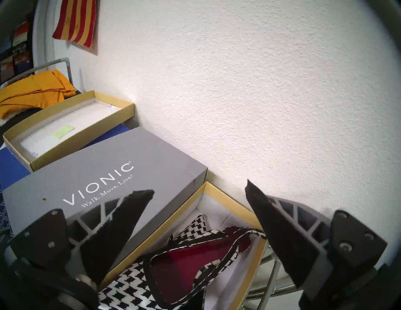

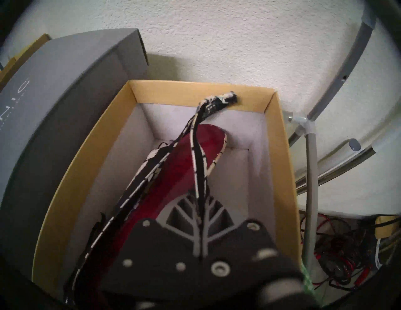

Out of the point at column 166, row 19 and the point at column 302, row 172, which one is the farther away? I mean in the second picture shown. The point at column 302, row 172
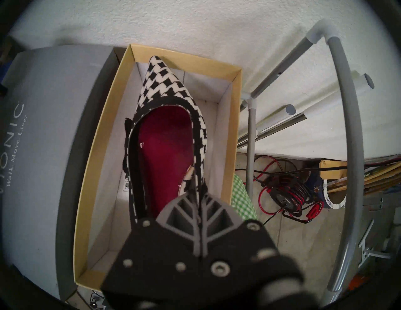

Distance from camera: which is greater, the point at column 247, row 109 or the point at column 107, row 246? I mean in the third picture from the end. The point at column 247, row 109
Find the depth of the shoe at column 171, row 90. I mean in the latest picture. ~13.2 cm
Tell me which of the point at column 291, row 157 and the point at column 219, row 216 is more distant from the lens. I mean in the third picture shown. The point at column 291, row 157
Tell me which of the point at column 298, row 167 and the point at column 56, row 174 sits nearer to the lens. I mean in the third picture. The point at column 56, row 174
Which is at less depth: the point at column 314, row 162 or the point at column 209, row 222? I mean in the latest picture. The point at column 209, row 222
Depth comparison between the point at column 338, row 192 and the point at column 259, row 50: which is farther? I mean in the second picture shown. The point at column 338, row 192
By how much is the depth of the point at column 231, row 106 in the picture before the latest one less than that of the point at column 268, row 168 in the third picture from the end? 11.3 cm
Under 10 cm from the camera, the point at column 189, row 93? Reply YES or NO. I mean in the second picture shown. NO
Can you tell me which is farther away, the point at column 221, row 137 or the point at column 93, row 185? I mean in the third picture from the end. The point at column 221, row 137
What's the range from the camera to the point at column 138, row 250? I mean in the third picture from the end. ~18.8 cm
